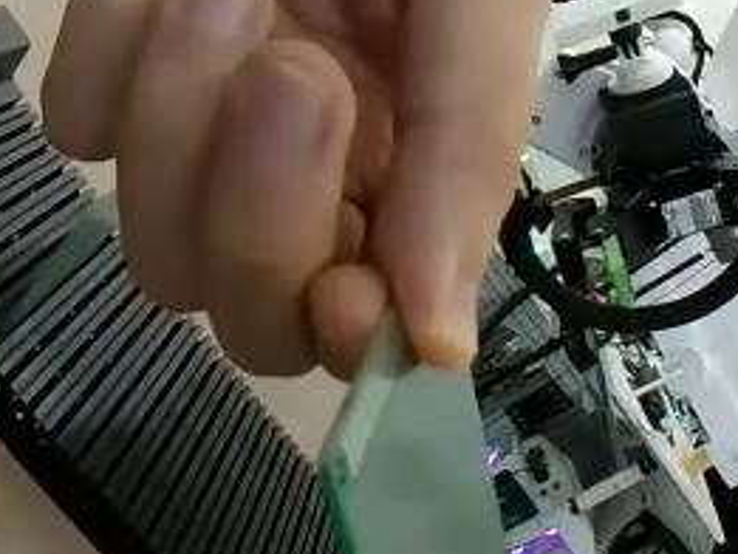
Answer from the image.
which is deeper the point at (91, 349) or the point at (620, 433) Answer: The point at (620, 433)
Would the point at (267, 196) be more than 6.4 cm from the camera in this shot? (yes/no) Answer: Yes
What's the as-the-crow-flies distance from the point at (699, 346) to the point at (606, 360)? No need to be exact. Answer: 25 cm
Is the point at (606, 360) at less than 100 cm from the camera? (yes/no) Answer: No
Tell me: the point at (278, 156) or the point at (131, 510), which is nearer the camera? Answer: The point at (278, 156)
